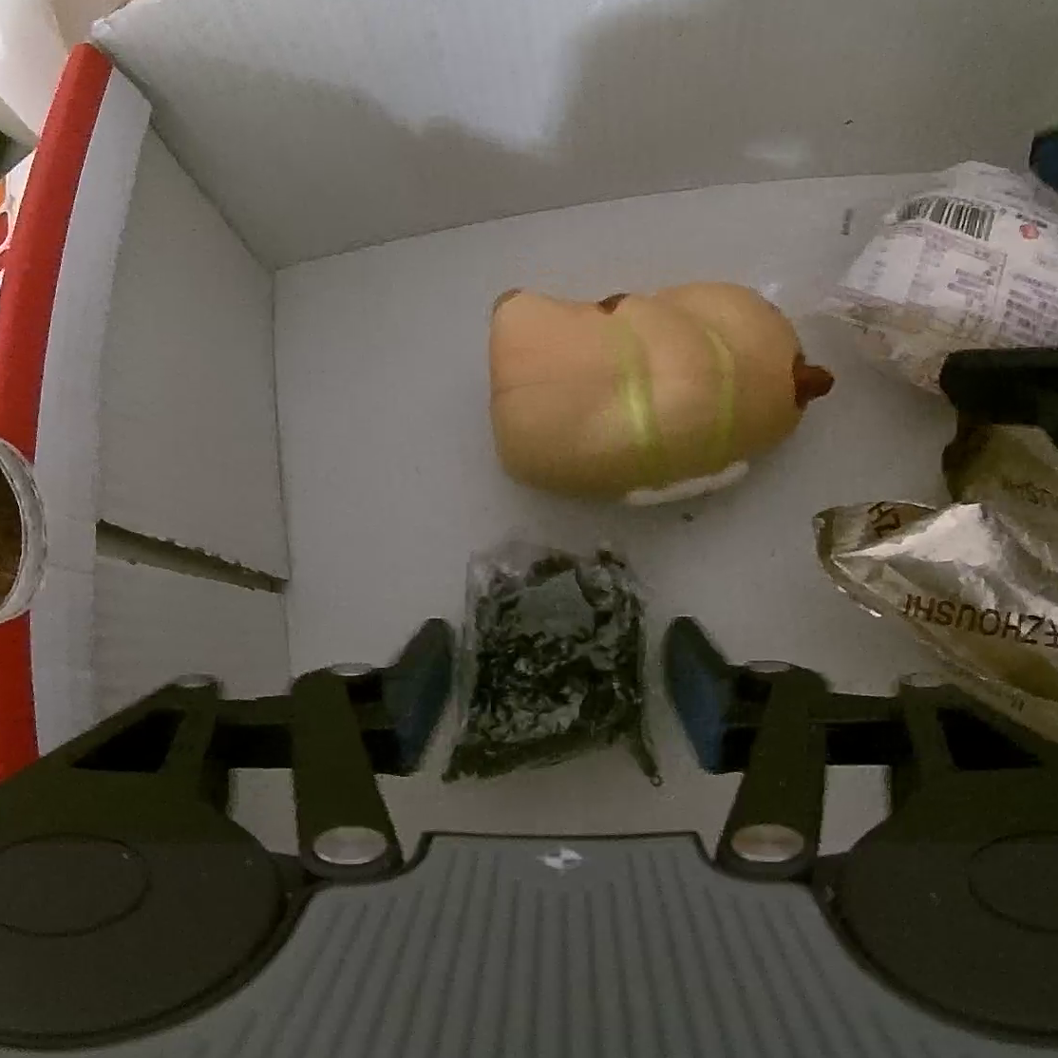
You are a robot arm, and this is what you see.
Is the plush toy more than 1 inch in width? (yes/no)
yes
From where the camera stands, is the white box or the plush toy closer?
the plush toy
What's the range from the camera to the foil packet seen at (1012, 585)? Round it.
5 inches
